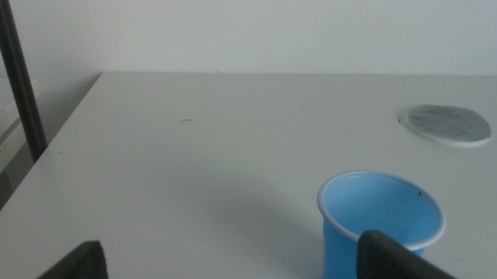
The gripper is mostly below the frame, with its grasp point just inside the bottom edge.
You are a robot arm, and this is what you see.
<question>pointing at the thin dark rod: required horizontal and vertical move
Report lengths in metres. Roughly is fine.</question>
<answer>left by 0.21, up by 0.01</answer>
